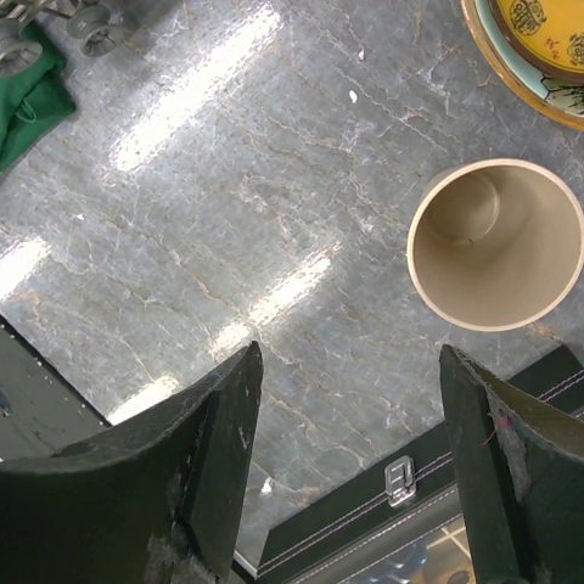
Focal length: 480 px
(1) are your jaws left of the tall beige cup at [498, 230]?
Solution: yes
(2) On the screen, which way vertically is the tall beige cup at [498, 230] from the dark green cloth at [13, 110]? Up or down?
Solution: down
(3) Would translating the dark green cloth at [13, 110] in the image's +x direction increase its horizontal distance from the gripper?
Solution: no
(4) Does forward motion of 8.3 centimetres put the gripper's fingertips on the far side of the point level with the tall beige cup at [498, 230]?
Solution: no
